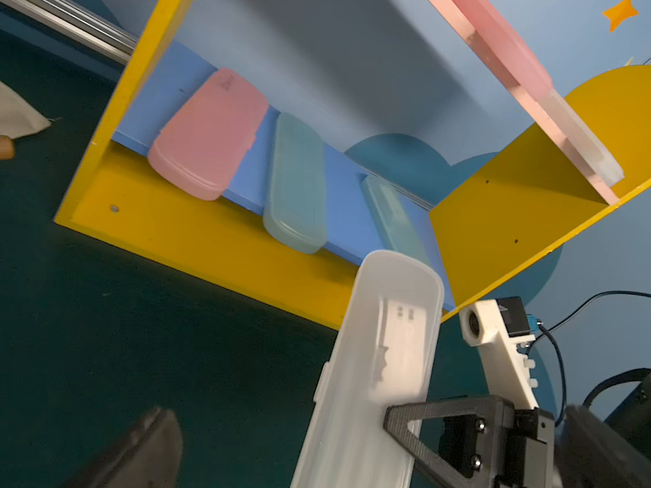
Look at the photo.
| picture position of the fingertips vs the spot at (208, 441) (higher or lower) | higher |
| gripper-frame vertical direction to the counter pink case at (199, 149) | down |
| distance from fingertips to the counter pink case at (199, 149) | 33.4 cm |
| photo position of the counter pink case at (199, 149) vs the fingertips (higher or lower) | higher |
